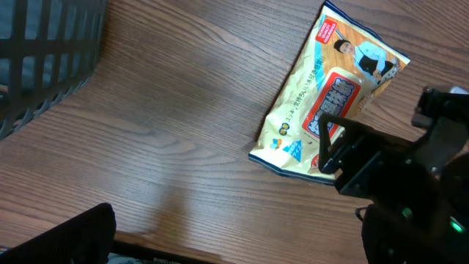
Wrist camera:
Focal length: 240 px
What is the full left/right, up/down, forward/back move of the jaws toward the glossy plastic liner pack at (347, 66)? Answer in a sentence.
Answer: Getting the fingertips onto the glossy plastic liner pack at (347, 66) requires moving 15.0 centimeters right, 1.3 centimeters up and 25.2 centimeters forward.
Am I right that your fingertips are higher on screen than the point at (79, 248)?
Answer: Yes.
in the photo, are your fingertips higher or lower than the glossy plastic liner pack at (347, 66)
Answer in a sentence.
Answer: The fingertips are lower in the photo.
